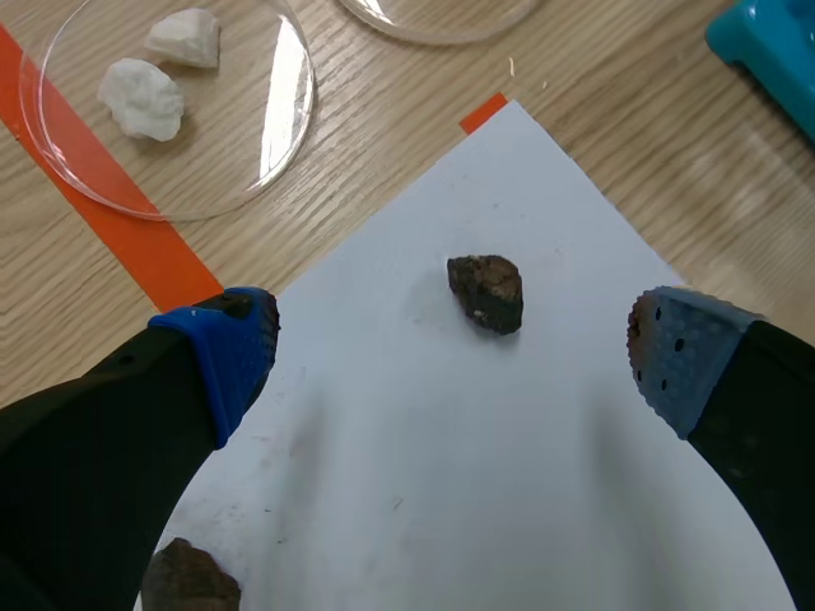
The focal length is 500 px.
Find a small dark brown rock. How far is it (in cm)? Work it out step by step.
Location: (484, 290)
Edges: (485, 255), (485, 329)
Apparent span = 329 - 255 = 74 px
Actual span: about 2.3 cm
Depth = focal length * actual span / apparent span = 500 * 2.3 / 74 = 15.5 cm
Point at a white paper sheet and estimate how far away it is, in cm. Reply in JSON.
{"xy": [420, 472], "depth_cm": 15.7}
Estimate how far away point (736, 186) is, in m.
0.17
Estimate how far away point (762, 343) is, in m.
0.08
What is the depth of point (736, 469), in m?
0.09
